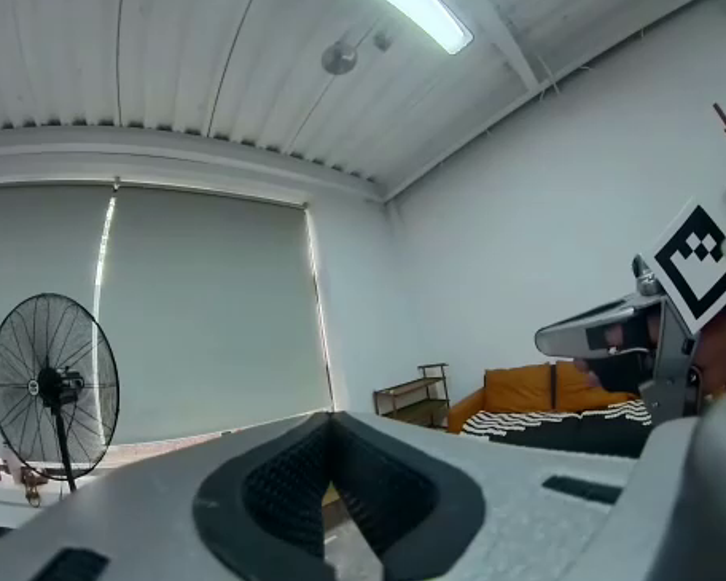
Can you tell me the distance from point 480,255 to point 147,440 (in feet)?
9.548

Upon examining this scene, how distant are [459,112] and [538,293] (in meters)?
1.718

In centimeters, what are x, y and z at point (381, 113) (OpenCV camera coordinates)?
(20.1, -151.3, 182.5)

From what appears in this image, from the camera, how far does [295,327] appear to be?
1.917 metres

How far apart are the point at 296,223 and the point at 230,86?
130.9 centimetres

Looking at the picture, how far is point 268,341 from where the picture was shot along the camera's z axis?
1730 mm

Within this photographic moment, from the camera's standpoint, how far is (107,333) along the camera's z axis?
39.42 inches

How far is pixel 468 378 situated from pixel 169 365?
2425 mm

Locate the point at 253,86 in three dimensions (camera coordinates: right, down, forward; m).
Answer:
(-0.709, -1.459, 1.290)

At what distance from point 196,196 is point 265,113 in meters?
0.885

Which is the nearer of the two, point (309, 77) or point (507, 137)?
point (309, 77)

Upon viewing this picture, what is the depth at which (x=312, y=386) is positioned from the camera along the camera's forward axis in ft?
6.107

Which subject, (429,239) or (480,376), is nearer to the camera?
(480,376)

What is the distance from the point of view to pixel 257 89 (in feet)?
4.347

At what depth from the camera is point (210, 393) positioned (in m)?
1.345

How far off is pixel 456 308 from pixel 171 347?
237.4 centimetres

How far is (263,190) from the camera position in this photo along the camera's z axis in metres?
1.967

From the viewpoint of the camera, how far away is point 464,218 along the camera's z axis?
222.1 centimetres

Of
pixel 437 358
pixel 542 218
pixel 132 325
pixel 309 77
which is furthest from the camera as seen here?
pixel 437 358

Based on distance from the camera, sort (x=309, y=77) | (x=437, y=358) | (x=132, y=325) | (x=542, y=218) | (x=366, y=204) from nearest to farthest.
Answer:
(x=132, y=325)
(x=309, y=77)
(x=542, y=218)
(x=437, y=358)
(x=366, y=204)

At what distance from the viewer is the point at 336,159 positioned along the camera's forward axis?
2.268 metres

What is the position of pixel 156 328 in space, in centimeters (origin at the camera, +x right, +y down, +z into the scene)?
(-134.9, 25.3, 122.9)

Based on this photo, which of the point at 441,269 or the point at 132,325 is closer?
the point at 132,325
